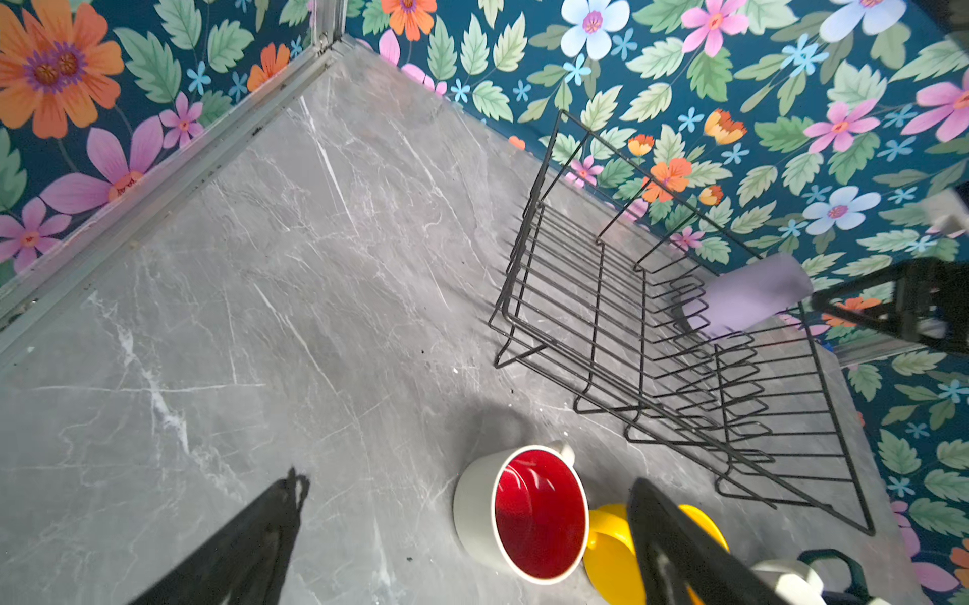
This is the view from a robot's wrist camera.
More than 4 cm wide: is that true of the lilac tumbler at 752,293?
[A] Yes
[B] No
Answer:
A
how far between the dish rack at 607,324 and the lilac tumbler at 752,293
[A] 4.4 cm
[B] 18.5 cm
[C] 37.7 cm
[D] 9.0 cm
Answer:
B
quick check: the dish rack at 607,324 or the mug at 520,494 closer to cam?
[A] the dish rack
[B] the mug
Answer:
B
